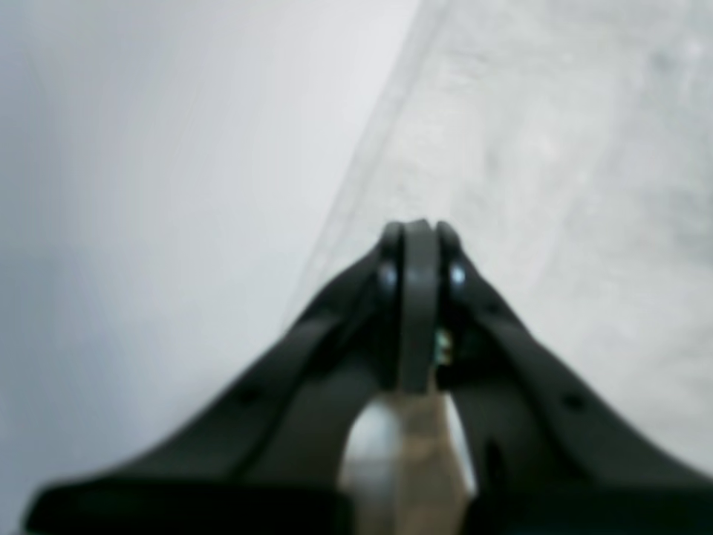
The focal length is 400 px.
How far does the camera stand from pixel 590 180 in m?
0.11

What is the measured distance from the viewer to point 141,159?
131 millimetres

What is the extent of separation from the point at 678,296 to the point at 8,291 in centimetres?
20.2

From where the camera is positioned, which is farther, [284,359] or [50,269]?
[50,269]

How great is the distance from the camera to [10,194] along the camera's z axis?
0.456 ft

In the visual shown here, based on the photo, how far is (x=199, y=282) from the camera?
5.04 inches

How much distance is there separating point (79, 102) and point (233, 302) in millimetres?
78

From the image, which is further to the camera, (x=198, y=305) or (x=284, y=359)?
(x=198, y=305)

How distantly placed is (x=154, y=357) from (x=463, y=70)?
0.411ft

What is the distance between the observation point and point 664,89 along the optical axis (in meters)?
0.10

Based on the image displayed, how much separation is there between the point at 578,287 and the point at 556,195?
0.089 feet

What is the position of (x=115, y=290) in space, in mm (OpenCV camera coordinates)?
(-72, 7, 133)

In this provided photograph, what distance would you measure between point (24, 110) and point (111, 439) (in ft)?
0.34

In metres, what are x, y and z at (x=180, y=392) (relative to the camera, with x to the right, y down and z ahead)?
(-0.052, 0.038, 0.129)

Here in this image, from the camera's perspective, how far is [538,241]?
11.0 centimetres

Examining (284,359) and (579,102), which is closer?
(284,359)

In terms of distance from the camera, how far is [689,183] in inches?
4.02

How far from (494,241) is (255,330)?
0.246 feet

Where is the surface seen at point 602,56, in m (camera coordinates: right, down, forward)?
(0.070, -0.060, 0.107)

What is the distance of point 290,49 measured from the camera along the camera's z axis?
0.402 ft

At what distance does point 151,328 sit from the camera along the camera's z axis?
131 millimetres
